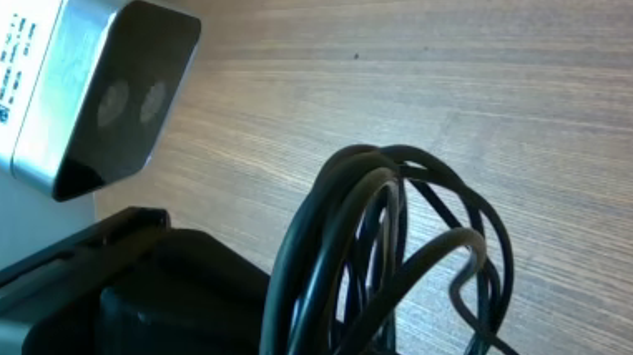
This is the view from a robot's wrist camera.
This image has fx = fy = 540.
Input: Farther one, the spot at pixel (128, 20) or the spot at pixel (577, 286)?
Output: Between the spot at pixel (128, 20) and the spot at pixel (577, 286), the greater distance from the camera belongs to the spot at pixel (577, 286).
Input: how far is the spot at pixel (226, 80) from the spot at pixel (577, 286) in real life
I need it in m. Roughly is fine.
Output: The distance separating the spot at pixel (577, 286) and the spot at pixel (226, 80) is roughly 0.43 meters.
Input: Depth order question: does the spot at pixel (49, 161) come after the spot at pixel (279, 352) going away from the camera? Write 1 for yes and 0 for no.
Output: 1
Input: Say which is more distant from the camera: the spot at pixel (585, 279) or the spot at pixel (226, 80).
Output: For the spot at pixel (585, 279) versus the spot at pixel (226, 80), the deeper object is the spot at pixel (226, 80).
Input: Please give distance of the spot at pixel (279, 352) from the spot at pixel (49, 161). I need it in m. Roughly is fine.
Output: The spot at pixel (49, 161) lies at a distance from the spot at pixel (279, 352) of about 0.06 meters.
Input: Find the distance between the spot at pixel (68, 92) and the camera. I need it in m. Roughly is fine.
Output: The spot at pixel (68, 92) sits 0.10 meters from the camera.
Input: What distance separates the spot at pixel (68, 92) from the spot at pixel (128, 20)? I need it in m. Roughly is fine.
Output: The straight-line distance between the spot at pixel (68, 92) and the spot at pixel (128, 20) is 0.02 meters.
